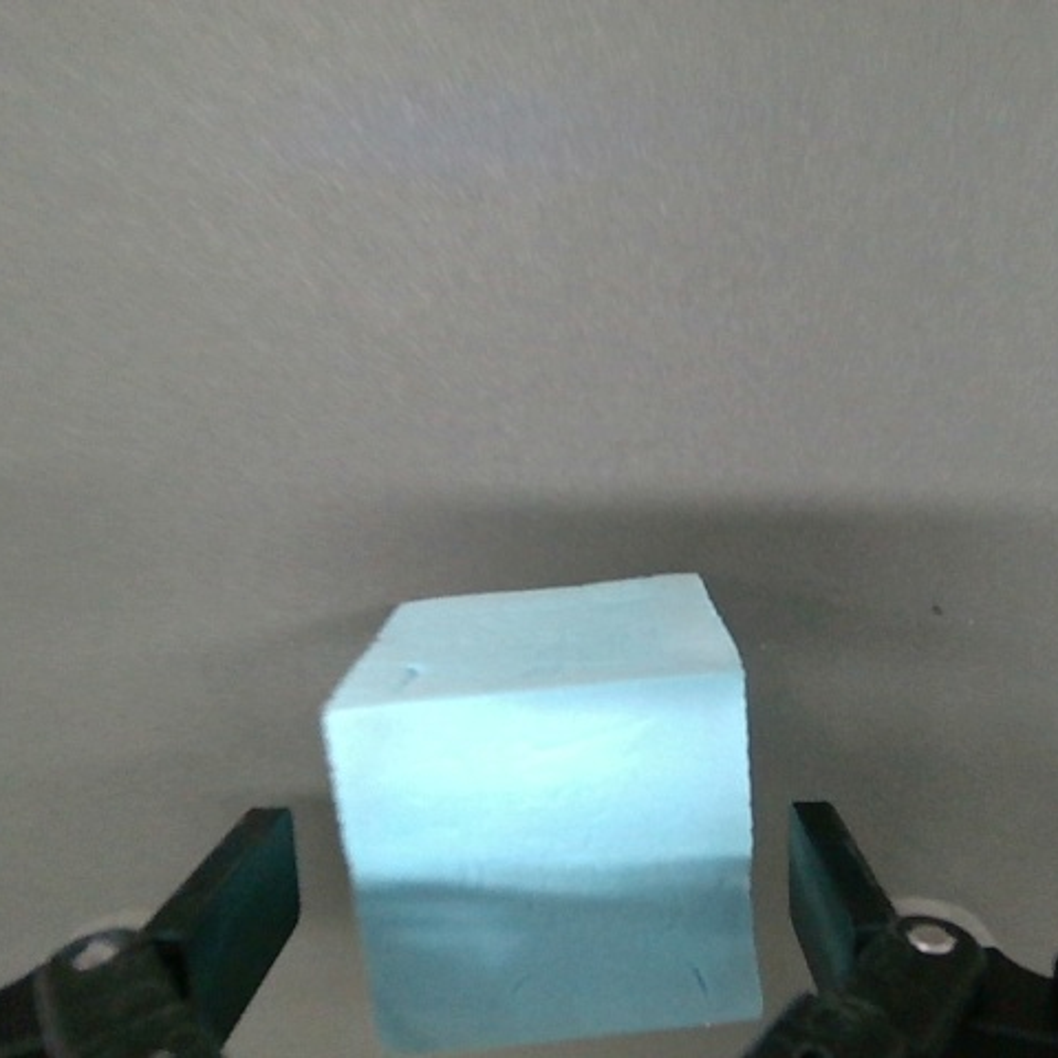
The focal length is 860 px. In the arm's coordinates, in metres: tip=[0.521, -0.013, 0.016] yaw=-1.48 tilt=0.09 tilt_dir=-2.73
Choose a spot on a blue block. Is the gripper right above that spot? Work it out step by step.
Blue block: pixel (538, 752)
Spot straight below the gripper: (546, 861)
Offset right in the picture ~ 0.002 m
Offset up in the picture ~ 0.039 m
Picture right, in the arm's axes = (cos(yaw), sin(yaw)) = (cos(-1.48), sin(-1.48)) = (0.091, -0.996)
Picture up, in the arm's axes = (-sin(yaw), cos(yaw)) = (0.996, 0.091)
Move = offset right * picture right + offset up * picture up = 0.002 * (0.091, -0.996) + 0.039 * (0.996, 0.091) = (0.039, 0.002) m
New position = tip + move = (0.521, -0.013) + (0.039, 0.002) = (0.560, -0.011) m
Distance to move = sqrt(0.039**2 + 0.002**2) = 0.039 m
Lined up (within 0.02 m)? 0.039 >= 0.02, so no
